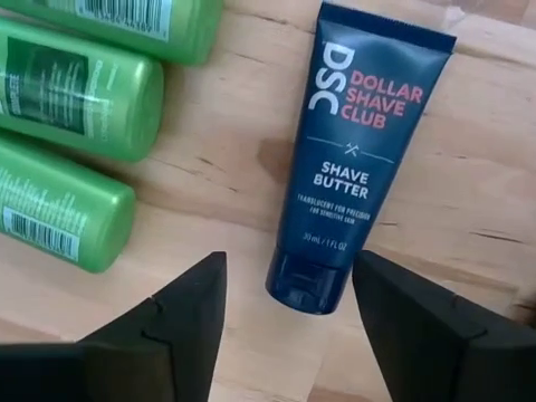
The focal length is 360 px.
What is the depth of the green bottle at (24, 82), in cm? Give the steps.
Physical size ≈ 3.6 cm
Endpoints: (12, 129), (39, 28)
Size in pixels = √((39 − 12)² + (129 − 28)²) = 105 px
Distance = focal length × physical size ÷ size in pixels = 360 × 3.6 ÷ 105 = 12.3 cm
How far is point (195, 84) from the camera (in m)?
0.14
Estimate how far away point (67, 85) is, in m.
0.12
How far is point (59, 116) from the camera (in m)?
0.12
